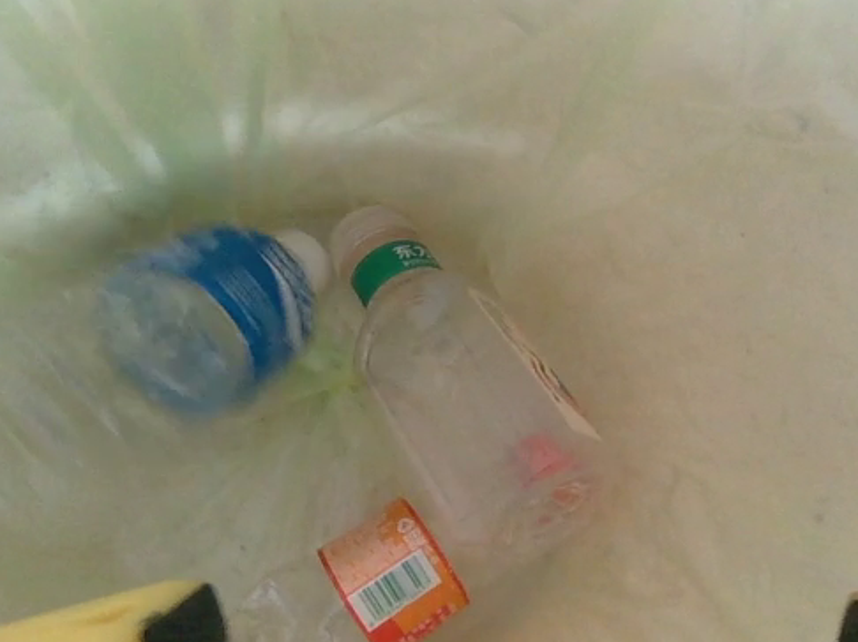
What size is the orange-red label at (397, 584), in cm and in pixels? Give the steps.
Real size ≈ 5.1 cm
Edge pixels: (360, 527), (430, 633)
Size in the image = √((430 − 360)² + (633 − 527)²) = 127 px
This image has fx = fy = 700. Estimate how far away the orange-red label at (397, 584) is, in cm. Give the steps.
Depth = focal length × real size / size in the image = 700 × 5.1 / 127 = 28.1 cm
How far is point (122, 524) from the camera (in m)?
0.300
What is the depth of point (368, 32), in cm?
16.3
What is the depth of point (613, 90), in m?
0.150
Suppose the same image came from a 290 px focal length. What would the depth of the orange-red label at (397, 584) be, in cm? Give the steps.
Depth = focal length × real size / size in the image = 290 × 5.1 / 127 = 11.6 cm
